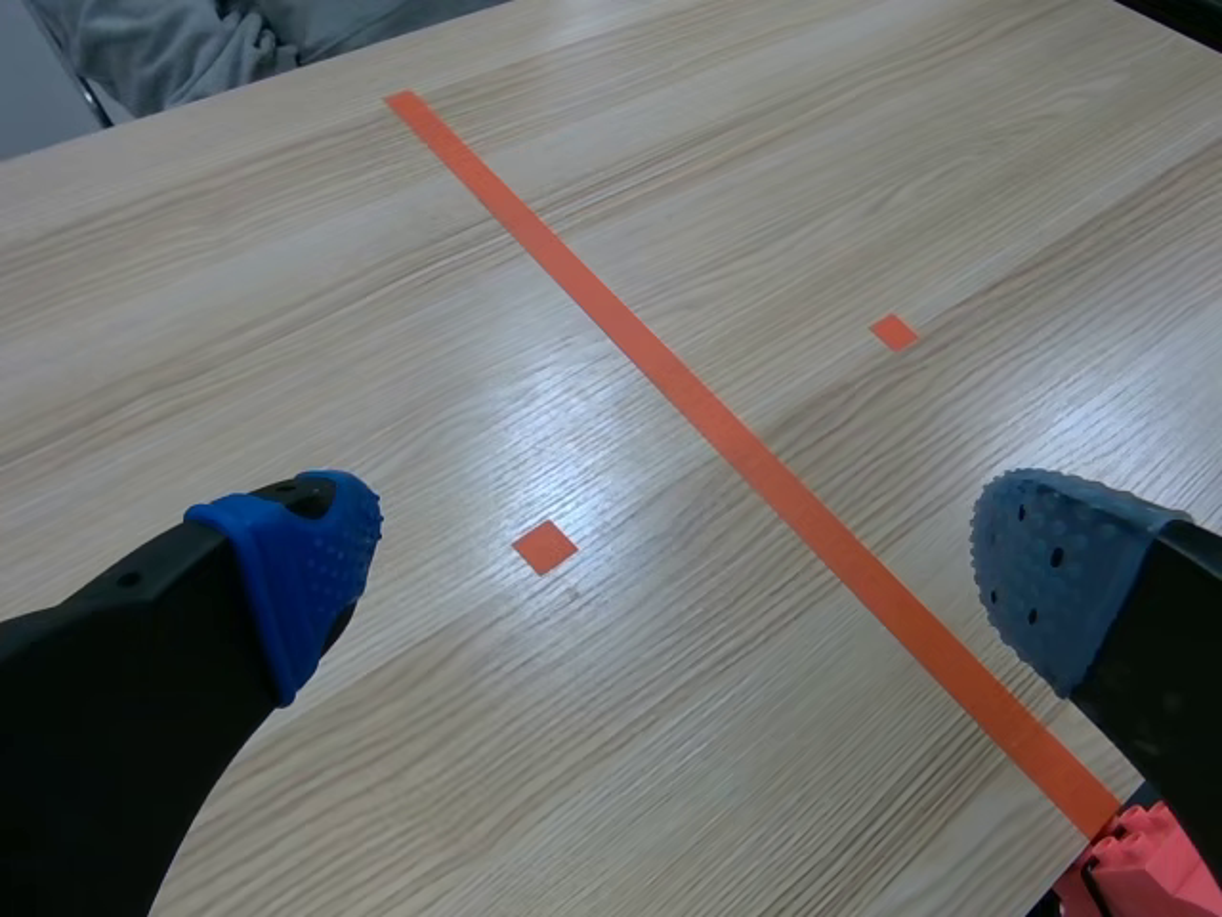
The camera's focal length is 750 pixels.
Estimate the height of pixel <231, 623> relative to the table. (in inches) 8.1 in
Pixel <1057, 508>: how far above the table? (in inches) 8.3 in
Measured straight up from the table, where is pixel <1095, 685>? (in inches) 8.1 in
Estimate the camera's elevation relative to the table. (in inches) 11.3 in
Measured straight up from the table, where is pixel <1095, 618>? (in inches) 8.2 in
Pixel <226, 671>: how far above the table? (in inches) 8.0 in
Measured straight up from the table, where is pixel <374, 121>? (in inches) 0.0 in
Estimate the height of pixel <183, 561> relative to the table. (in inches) 8.5 in
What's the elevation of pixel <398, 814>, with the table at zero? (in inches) 0.0 in
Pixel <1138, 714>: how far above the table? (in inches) 8.2 in
